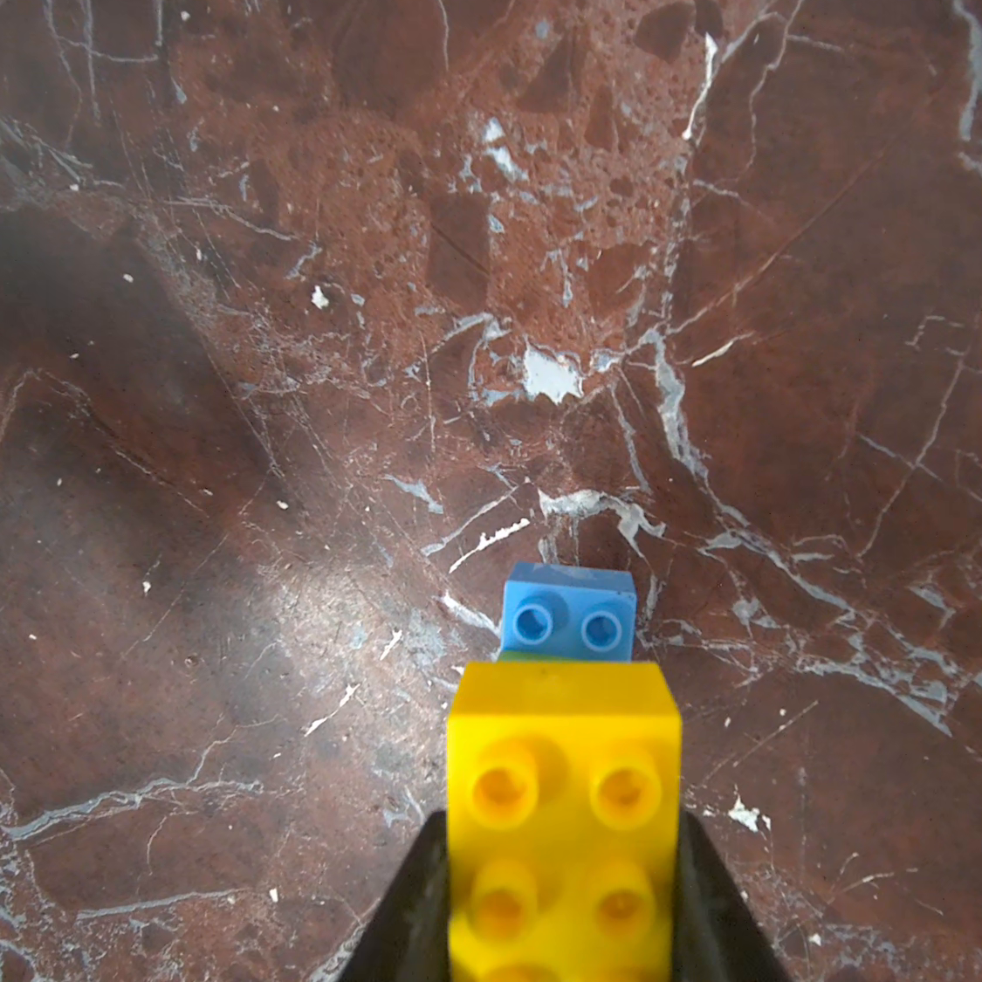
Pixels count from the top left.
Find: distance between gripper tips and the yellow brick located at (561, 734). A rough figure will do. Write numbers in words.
three centimetres
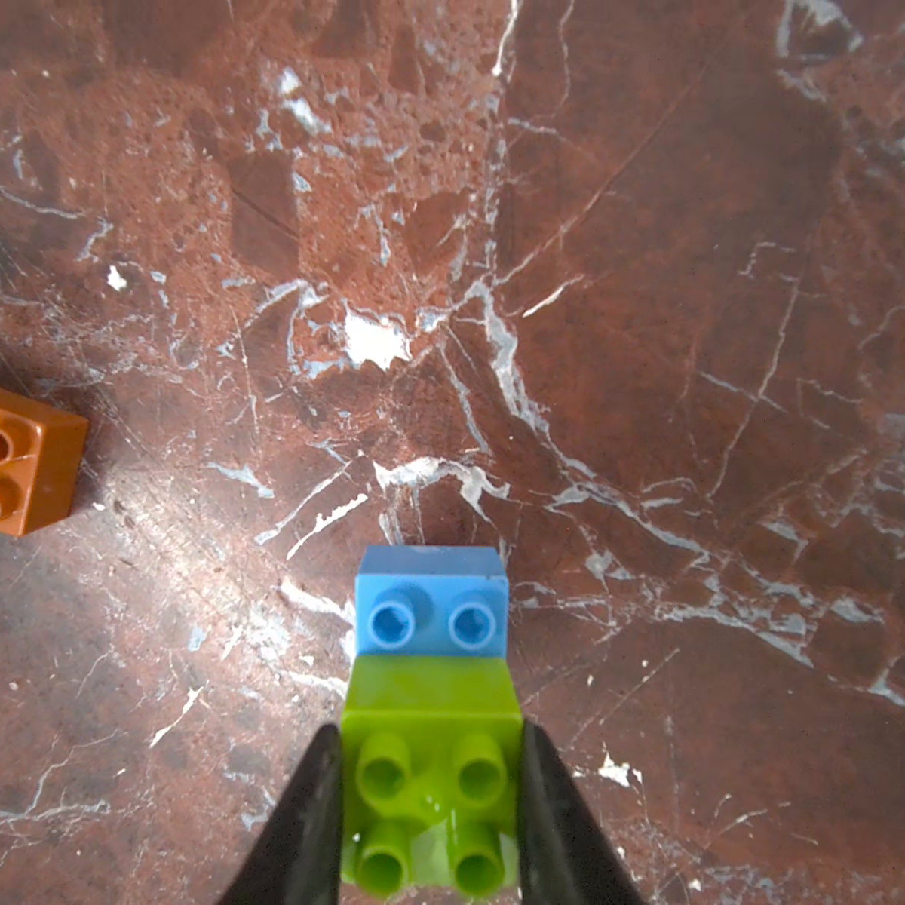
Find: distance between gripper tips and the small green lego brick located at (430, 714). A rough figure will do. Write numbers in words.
one centimetre
